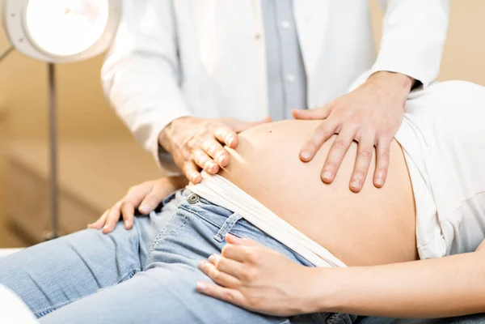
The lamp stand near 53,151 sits 1.87 metres from the camera.
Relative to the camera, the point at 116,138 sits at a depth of 2.45 metres.
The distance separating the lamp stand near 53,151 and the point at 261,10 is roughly 0.56 metres.
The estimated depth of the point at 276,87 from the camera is 1.60 metres.
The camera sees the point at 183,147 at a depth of 1.42 metres.
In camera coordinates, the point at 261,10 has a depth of 1.55 metres.
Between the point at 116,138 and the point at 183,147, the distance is 1.06 metres.
